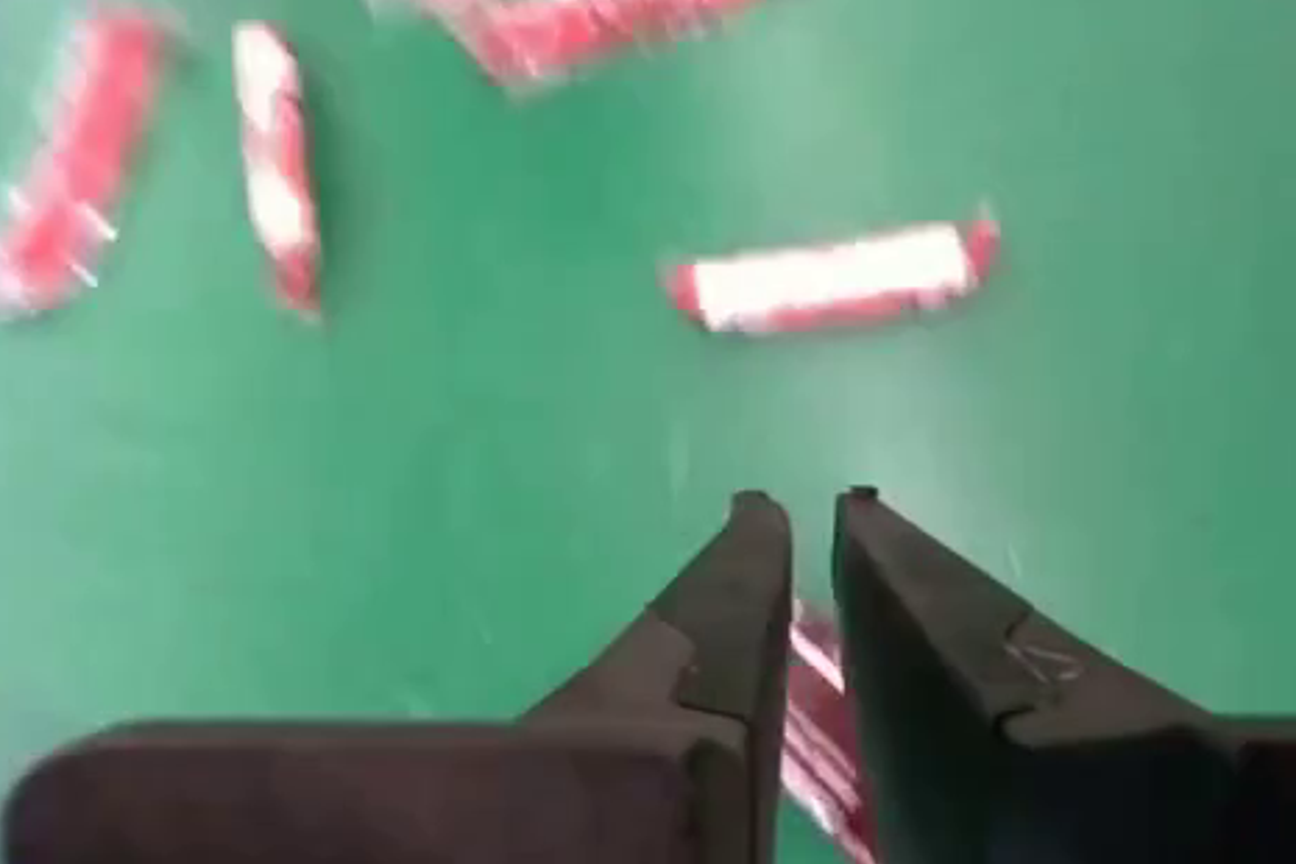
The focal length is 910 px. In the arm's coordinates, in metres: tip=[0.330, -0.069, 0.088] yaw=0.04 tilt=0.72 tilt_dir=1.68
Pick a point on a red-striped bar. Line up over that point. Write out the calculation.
Red-striped bar: pixel (818, 728)
Going straight down, the gripper lands at: (804, 615)
Offset right in the picture ≈ 0.002 m
Offset up in the picture ≈ -0.023 m
Picture right, in the arm's axes = (cos(yaw), sin(yaw)) = (cos(0.04), sin(0.04)) = (0.999, 0.040)
Picture up, in the arm's axes = (-sin(yaw), cos(yaw)) = (-0.040, 0.999)
Move = offset right · picture right + offset up · picture up = 0.002 · (0.999, 0.040) + (-0.023) · (-0.040, 0.999) = (0.003, -0.023) m
Target = tip + move = (0.330, -0.069) + (0.003, -0.023) = (0.333, -0.092) m
Distance to move = √(0.003² + (-0.023)²) = 0.023 m
Lined up to begin with (within 0.02 m)? 0.023 ≥ 0.02, so no
